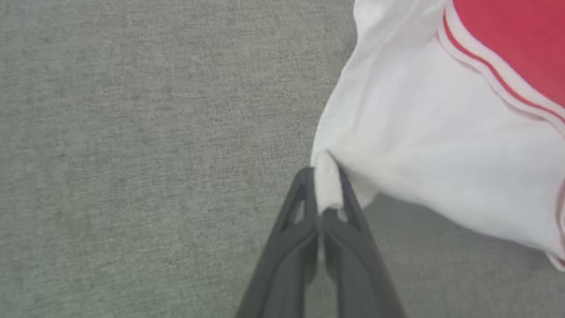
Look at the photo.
By my estimate, the spot at (403, 36) is 15 centimeters from the camera.
The spot at (93, 124) and the spot at (284, 58) are 8 centimeters apart.
The spot at (271, 73) lies at roughly 16 centimeters from the camera.
In terms of distance to the camera, between the spot at (77, 309) and the spot at (93, 124) the larger belongs to the spot at (93, 124).
Seen from the camera, the spot at (284, 58) lies at a depth of 16 centimeters.
The spot at (185, 83) appears at a camera distance of 16 centimeters.
